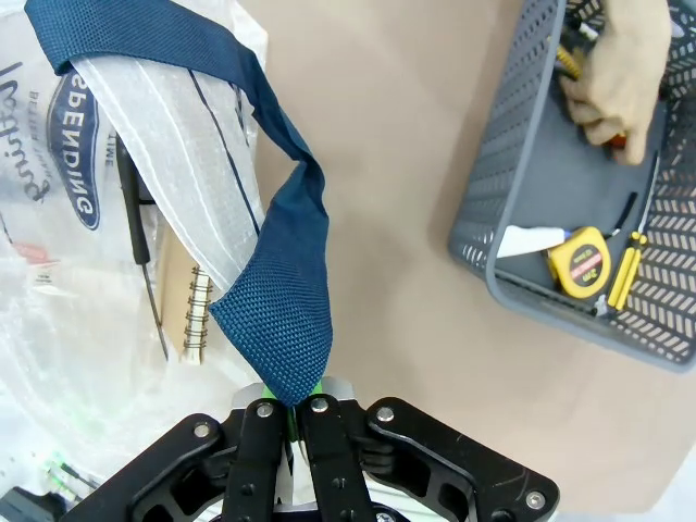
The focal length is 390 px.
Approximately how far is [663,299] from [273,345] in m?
0.34

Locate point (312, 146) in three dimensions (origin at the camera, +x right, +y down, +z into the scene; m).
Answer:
(-0.031, -0.106, 0.335)

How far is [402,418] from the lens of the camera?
0.10 meters

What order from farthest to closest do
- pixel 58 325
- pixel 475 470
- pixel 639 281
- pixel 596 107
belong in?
pixel 58 325, pixel 639 281, pixel 596 107, pixel 475 470

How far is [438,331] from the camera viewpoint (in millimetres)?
348

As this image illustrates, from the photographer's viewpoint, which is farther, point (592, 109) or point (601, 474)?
point (601, 474)

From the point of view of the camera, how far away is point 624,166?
0.31 metres

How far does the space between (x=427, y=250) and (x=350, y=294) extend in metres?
0.08

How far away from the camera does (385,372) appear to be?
358mm

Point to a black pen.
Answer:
(136,223)

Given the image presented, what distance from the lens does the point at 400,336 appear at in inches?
13.85

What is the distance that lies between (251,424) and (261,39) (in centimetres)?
33.9

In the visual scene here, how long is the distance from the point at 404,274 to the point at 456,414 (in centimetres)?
14.9

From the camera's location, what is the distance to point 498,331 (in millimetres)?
343

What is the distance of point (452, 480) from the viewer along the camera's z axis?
0.08 meters

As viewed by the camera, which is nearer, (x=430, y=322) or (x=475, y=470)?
(x=475, y=470)

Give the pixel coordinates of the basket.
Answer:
(502,175)

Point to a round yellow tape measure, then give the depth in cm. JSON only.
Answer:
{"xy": [584, 262], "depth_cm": 30.8}

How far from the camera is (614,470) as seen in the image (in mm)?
352

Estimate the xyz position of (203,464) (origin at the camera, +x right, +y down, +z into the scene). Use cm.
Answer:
(-3.8, 5.2, 9.2)

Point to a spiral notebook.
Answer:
(183, 310)

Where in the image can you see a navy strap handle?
(285, 295)
